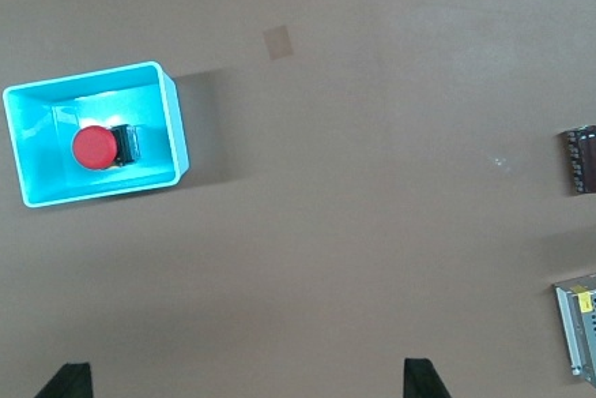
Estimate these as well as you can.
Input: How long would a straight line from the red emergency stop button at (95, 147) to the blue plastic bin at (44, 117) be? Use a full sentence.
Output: The straight-line distance between the red emergency stop button at (95, 147) and the blue plastic bin at (44, 117) is 3.9 inches.
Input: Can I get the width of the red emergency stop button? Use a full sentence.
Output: The red emergency stop button is roughly 1.6 inches across.
